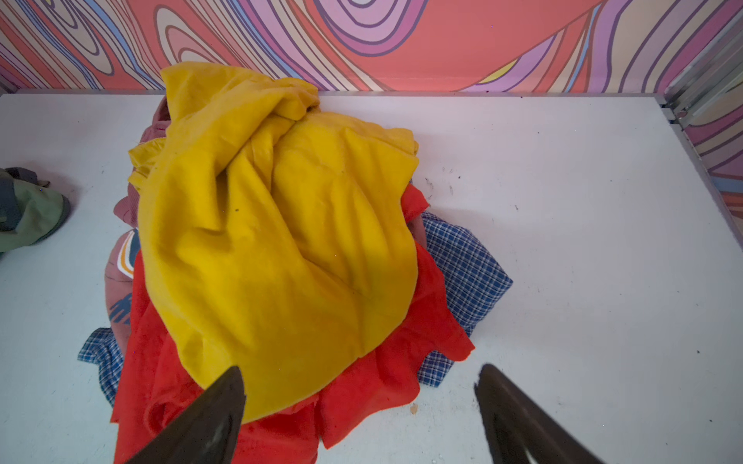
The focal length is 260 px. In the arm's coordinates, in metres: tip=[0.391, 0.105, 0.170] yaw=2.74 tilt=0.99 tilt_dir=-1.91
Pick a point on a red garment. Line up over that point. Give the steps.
Red garment: at (377, 384)
Spot straight below the gripper: (368, 384)
Gap right in the image ≈ 0.007 m
Gap up in the image ≈ 0.001 m
Image right, in the arm's axes = (cos(yaw), sin(yaw)) = (cos(2.74), sin(2.74)) = (-0.920, 0.391)
Image up, in the arm's axes = (-sin(yaw), cos(yaw)) = (-0.391, -0.920)
Move = gap right × image right + gap up × image up = 0.007 × (-0.920, 0.391) + 0.001 × (-0.391, -0.920) = (-0.007, 0.002) m
New position = tip + move = (0.391, 0.105) + (-0.007, 0.002) = (0.384, 0.107) m
Distance to move = √((-0.007)² + 0.002²) = 0.007 m
Lined up before the move (within 0.02 m)? 0.007 < 0.02, so yes
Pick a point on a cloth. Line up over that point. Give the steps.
Cloth: at (269, 184)
Spot straight below the gripper: (368, 384)
Gap right in the image ≈ -0.053 m
Gap up in the image ≈ 0.100 m
Image right, in the arm's axes = (cos(yaw), sin(yaw)) = (cos(2.74), sin(2.74)) = (-0.920, 0.391)
Image up, in the arm's axes = (-sin(yaw), cos(yaw)) = (-0.391, -0.920)
Move = gap right × image right + gap up × image up = -0.053 × (-0.920, 0.391) + 0.100 × (-0.391, -0.920) = (0.010, -0.113) m
New position = tip + move = (0.391, 0.105) + (0.010, -0.113) = (0.401, -0.008) m
Distance to move = √(0.010² + (-0.113)²) = 0.113 m
Lined up before the move (within 0.02 m)? 0.113 ≥ 0.02, so no
